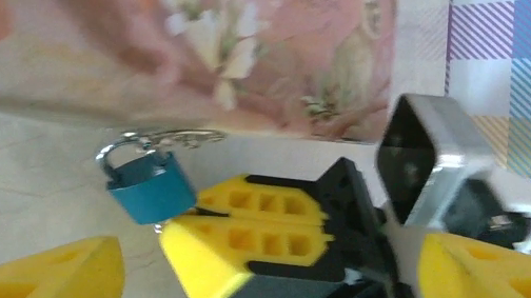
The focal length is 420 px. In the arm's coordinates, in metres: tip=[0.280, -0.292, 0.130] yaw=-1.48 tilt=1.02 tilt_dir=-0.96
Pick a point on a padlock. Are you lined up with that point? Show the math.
Padlock: pixel (152, 185)
Where the gripper would land if lowered vertically: (34, 191)
Offset right in the picture: about 0.017 m
Offset up in the picture: about 0.006 m
Picture right, in the arm's axes = (cos(yaw), sin(yaw)) = (cos(-1.48), sin(-1.48)) = (0.091, -0.996)
Picture up, in the arm's axes = (-sin(yaw), cos(yaw)) = (0.996, 0.091)
Move = offset right * picture right + offset up * picture up = 0.017 * (0.091, -0.996) + 0.006 * (0.996, 0.091) = (0.008, -0.016) m
New position = tip + move = (0.280, -0.292) + (0.008, -0.016) = (0.288, -0.308) m
Length of the move = sqrt(0.008^2 + (-0.016)^2) = 0.018 m
Lined up (within 0.02 m)? 0.018 < 0.02, so yes
